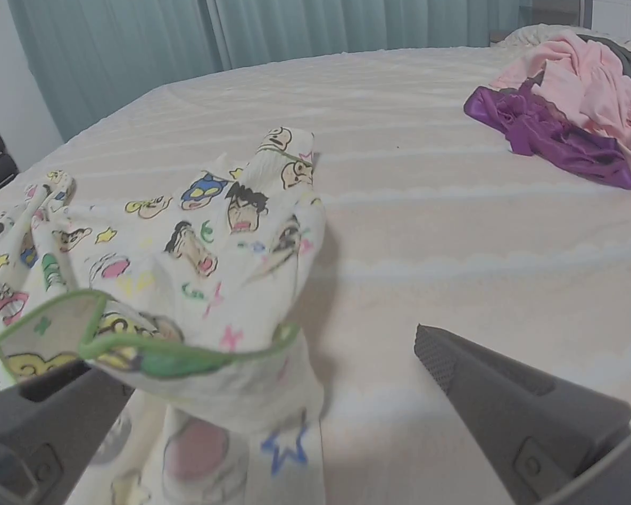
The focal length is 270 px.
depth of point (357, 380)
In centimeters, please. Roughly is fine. 13 centimeters
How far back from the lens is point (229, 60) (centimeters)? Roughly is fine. 114 centimeters
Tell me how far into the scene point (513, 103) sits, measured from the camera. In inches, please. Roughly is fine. 11 inches
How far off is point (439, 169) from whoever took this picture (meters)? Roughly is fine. 0.24 meters
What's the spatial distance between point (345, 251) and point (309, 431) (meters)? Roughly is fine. 0.11 meters
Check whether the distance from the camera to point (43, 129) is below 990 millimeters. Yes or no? no
